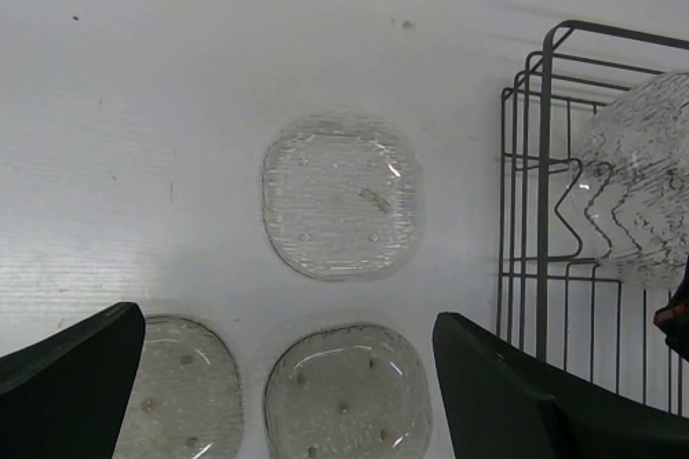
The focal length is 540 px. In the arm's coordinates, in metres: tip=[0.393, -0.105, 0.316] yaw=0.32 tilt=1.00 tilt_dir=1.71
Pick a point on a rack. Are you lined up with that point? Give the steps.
Rack: at (565, 310)
Spot straight below the gripper: (203, 311)
Error right in the picture ~ 0.342 m
Error up in the picture ~ 0.001 m
Picture right, in the arm's axes = (cos(yaw), sin(yaw)) = (cos(0.32), sin(0.32)) = (0.949, 0.315)
Picture up, in the arm's axes = (-sin(yaw), cos(yaw)) = (-0.315, 0.949)
Move = error right * picture right + error up * picture up = 0.342 * (0.949, 0.315) + 0.001 * (-0.315, 0.949) = (0.324, 0.109) m
Target = tip + move = (0.393, -0.105) + (0.324, 0.109) = (0.717, 0.004) m
Length of the move = sqrt(0.324**2 + 0.109**2) = 0.342 m
Lined up (within 0.02 m)? 0.342 >= 0.02, so no
